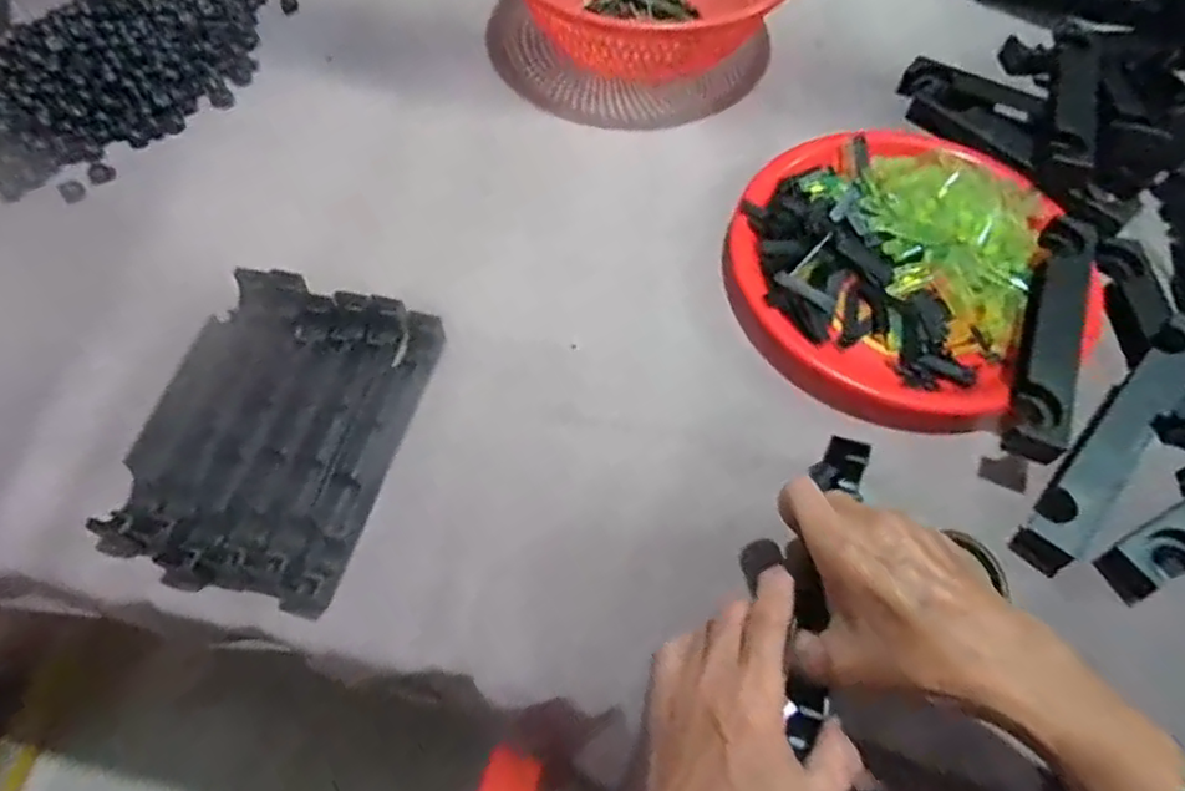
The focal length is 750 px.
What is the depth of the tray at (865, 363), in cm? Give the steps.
Edge pixels: (723, 279), (1101, 282)
True size: about 28.5 cm
Size in pixels = sqrt((1101 - 723)^2 + (282 - 279)^2) = 378 px
Depth = focal length * true size / size in pixels = 750 * 28.5 / 378 = 56.5 cm
